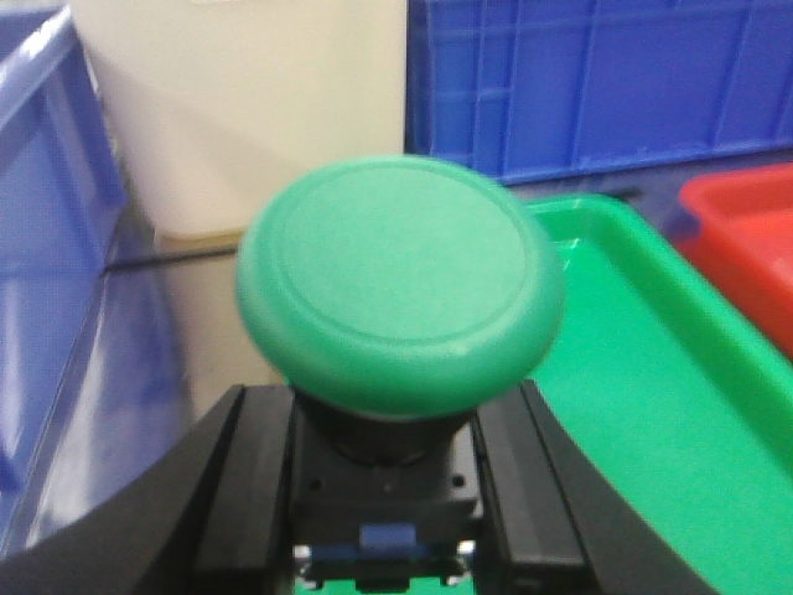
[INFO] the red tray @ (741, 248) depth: 40.7 cm.
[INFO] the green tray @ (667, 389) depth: 34.7 cm.
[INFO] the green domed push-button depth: 7.1 cm.
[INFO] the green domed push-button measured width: 4.0 cm.
